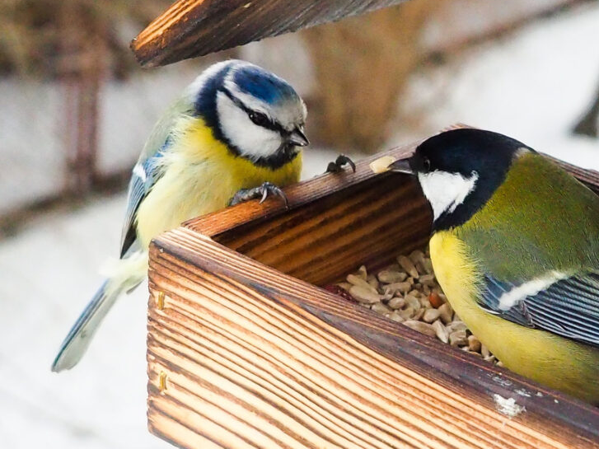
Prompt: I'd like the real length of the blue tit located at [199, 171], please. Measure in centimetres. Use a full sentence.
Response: Physically, the blue tit located at [199, 171] is about 10.6 centimetres in length.

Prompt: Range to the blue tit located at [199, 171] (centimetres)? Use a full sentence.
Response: Relative to the camera, the blue tit located at [199, 171] sits at a depth of 42.0 centimetres.

